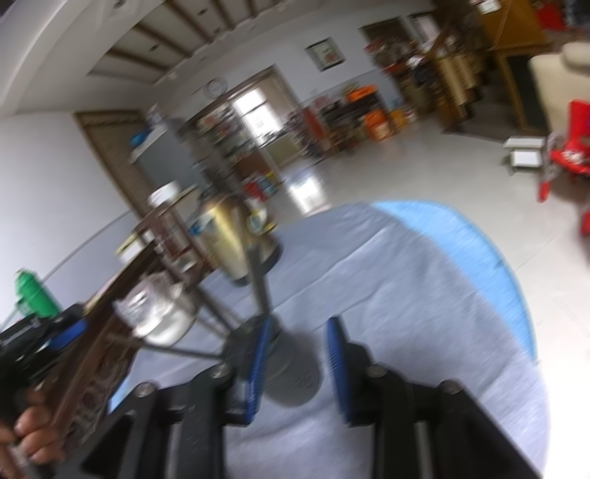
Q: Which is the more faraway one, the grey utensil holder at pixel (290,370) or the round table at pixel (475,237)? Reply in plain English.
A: The round table.
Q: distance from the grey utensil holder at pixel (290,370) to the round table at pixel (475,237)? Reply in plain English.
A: roughly 31 centimetres
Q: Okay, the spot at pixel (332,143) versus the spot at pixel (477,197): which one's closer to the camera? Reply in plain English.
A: The spot at pixel (477,197), I think.
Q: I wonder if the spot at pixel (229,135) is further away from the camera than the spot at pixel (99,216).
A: Yep
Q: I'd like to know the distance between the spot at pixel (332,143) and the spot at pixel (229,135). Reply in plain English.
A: Close to 185 centimetres.
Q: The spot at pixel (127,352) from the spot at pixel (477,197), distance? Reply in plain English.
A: 192 centimetres
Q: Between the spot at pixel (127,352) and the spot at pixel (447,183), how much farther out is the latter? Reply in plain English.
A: Approximately 102 centimetres.
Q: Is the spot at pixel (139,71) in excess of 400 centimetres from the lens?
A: Nope
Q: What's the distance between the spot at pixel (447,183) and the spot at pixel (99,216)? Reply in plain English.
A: Roughly 290 centimetres.
